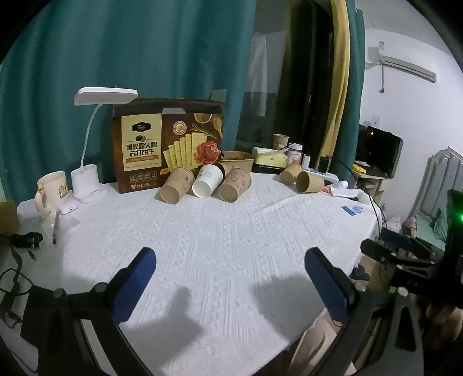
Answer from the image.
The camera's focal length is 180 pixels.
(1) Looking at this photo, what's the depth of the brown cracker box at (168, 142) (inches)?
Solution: 18 in
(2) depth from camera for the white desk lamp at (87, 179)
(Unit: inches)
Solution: 15 in
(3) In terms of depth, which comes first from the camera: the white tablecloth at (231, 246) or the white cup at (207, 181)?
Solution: the white tablecloth
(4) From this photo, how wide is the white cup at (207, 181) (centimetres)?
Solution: 6 cm
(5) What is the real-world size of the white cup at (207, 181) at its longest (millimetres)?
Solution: 103 mm
